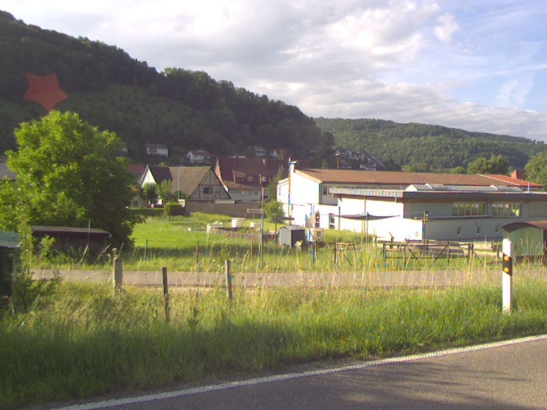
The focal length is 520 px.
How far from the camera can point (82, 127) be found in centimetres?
3454

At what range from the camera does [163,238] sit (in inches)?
1628

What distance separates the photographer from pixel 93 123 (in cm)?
3677

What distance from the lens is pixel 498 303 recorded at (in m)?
7.61

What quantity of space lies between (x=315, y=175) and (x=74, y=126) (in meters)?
40.8

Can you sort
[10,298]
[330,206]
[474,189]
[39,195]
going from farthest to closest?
[330,206] > [474,189] > [39,195] > [10,298]

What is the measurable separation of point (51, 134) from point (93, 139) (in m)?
2.56

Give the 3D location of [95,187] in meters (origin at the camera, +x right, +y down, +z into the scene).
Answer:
(-11.27, -1.09, 33.52)

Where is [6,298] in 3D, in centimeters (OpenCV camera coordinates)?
(-342, 115, 676)

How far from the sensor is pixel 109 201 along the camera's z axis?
1287 inches

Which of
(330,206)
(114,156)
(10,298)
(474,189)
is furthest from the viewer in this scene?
(330,206)

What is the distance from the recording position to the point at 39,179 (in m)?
33.2

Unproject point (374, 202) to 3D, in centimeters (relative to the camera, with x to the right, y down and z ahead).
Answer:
(1130, -25, 5878)

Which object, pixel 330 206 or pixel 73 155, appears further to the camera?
pixel 330 206

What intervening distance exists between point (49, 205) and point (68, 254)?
1006 centimetres

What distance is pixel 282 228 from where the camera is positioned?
4062cm

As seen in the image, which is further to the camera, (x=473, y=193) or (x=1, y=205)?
(x=473, y=193)

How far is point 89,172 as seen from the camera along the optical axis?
105 ft

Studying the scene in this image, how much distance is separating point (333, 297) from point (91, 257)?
17169 mm

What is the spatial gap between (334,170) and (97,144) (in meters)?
48.2

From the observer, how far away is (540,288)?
7934 millimetres

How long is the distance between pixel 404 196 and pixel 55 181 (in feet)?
115

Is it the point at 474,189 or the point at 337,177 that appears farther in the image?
the point at 337,177
